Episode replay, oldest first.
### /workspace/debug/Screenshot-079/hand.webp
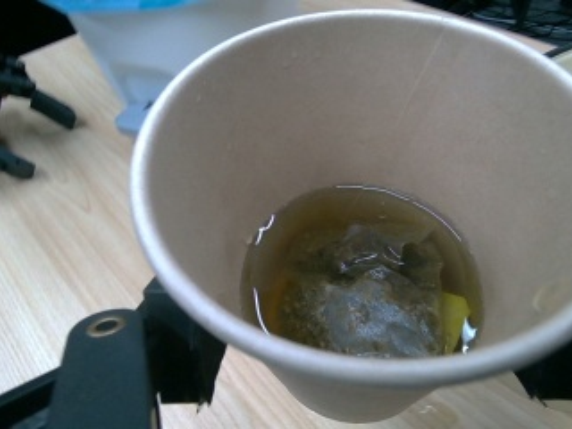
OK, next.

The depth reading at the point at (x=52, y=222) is 32.9 centimetres.
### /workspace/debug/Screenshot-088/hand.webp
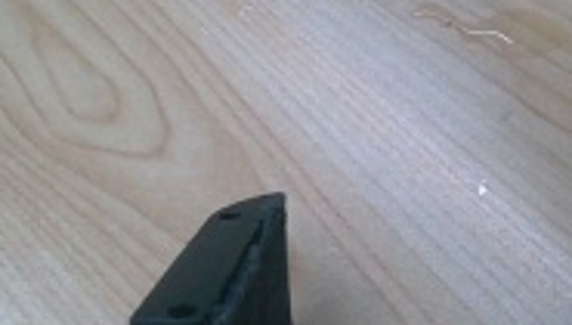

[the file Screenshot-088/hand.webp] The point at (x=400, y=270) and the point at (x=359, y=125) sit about 3.1 centimetres from each other.
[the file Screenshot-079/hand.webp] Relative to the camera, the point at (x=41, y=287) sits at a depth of 29.0 centimetres.
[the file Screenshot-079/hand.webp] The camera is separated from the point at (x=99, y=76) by 47.2 centimetres.
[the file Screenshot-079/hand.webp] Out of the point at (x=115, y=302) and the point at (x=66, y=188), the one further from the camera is the point at (x=66, y=188).
